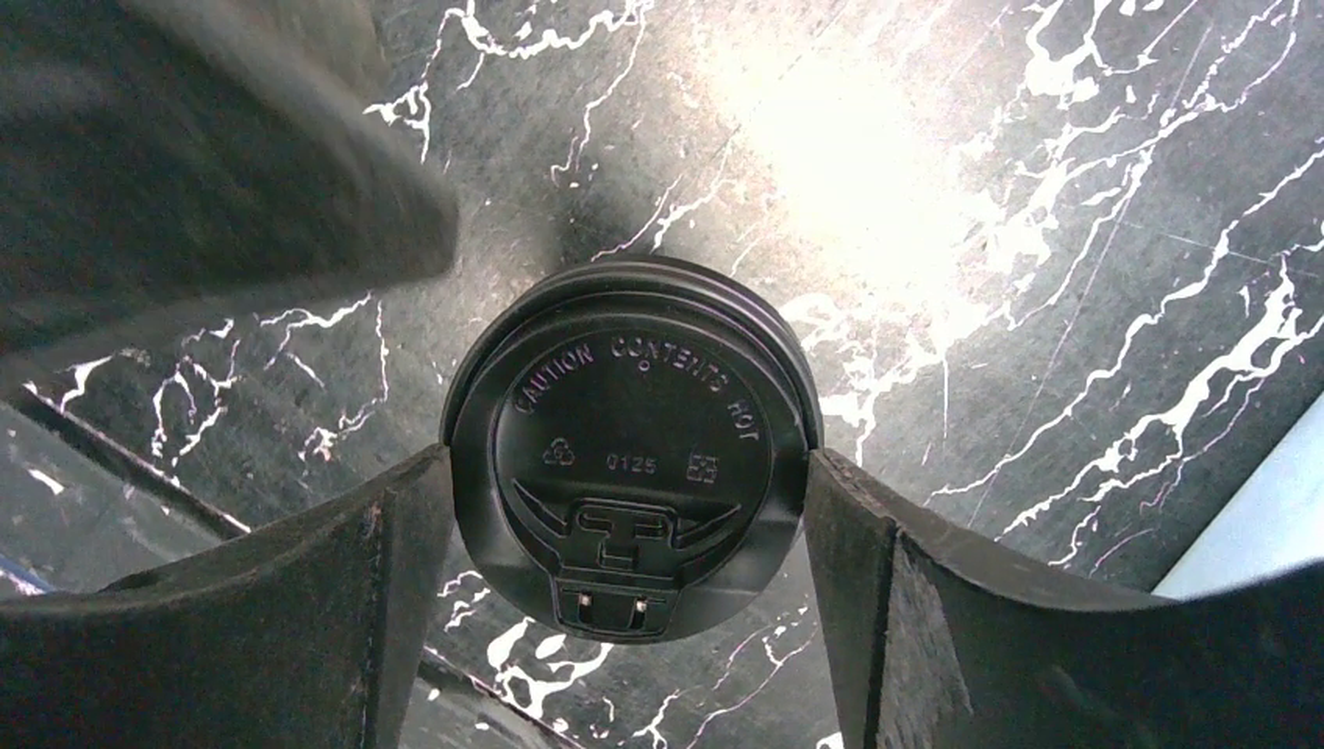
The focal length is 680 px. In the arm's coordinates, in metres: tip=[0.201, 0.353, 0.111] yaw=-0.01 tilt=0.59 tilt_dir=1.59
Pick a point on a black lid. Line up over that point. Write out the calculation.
Black lid: pixel (631, 429)
Where the gripper would land: (627, 461)
Error right in the image ≈ 0.001 m
Error up in the image ≈ 0.010 m
Image right, in the arm's axes = (cos(yaw), sin(yaw)) = (cos(-0.01), sin(-0.01)) = (1.000, -0.010)
Image up, in the arm's axes = (-sin(yaw), cos(yaw)) = (0.010, 1.000)
Move = error right × image right + error up × image up = 0.001 × (1.000, -0.010) + 0.010 × (0.010, 1.000) = (0.001, 0.010) m
Target = tip + move = (0.201, 0.353) + (0.001, 0.010) = (0.202, 0.363) m
Distance to move = √(0.001² + 0.010²) = 0.010 m
Lined up to begin with (within 0.02 m)? 0.010 < 0.02, so yes
